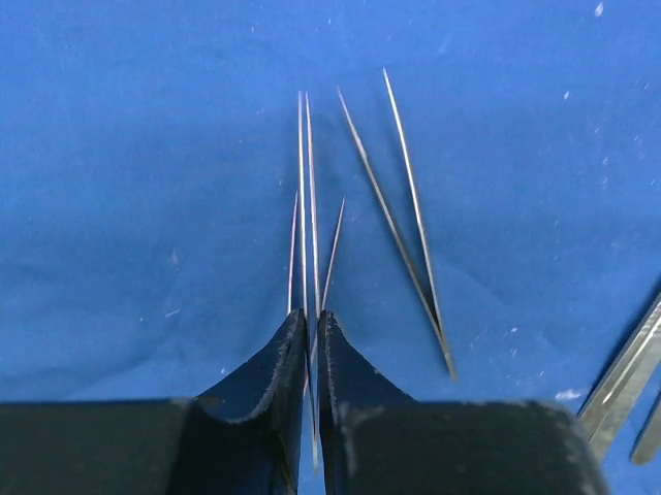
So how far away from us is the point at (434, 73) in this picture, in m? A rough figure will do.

0.14 m

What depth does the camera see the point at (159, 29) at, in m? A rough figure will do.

0.14 m

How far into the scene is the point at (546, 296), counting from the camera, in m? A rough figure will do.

0.17 m

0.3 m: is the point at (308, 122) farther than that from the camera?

no

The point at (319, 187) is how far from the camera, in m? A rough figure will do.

0.15 m

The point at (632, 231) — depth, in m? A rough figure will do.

0.16 m

